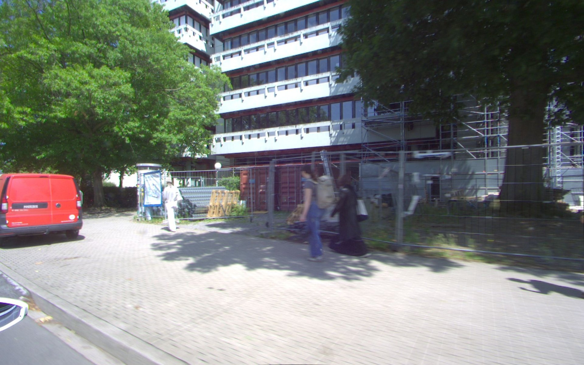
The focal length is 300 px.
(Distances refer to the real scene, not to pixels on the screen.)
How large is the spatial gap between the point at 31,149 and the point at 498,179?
29.6 m

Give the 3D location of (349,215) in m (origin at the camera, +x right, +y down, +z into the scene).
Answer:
(1.08, 0.50, 5.68)

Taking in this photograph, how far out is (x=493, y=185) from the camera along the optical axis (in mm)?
20339

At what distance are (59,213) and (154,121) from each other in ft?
38.7

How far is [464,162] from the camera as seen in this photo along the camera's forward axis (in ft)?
69.2

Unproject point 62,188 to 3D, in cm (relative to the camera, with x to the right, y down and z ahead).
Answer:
(-608, 0, 791)

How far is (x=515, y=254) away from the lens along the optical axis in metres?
5.97

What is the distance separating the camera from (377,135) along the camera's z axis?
2636cm

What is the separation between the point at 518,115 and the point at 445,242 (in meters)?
6.63

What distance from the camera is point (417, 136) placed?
2488cm

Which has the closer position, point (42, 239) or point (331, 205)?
point (331, 205)

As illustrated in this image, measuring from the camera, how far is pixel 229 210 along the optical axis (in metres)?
13.9

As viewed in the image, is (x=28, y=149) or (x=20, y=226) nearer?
(x=20, y=226)

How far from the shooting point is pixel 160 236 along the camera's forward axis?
8565 mm

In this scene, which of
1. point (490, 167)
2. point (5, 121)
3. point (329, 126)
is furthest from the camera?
point (329, 126)

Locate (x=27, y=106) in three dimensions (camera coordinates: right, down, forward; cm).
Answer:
(-1452, -432, 1637)

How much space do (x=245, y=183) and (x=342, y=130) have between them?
13022 millimetres

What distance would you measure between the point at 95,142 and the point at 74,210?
12159mm

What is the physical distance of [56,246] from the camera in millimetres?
7306

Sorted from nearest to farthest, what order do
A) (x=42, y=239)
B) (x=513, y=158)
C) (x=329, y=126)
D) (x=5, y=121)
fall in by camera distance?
(x=42, y=239), (x=513, y=158), (x=5, y=121), (x=329, y=126)

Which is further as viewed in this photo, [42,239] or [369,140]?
[369,140]

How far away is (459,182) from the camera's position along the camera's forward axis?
837 inches

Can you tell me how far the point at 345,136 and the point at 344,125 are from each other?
0.95 m
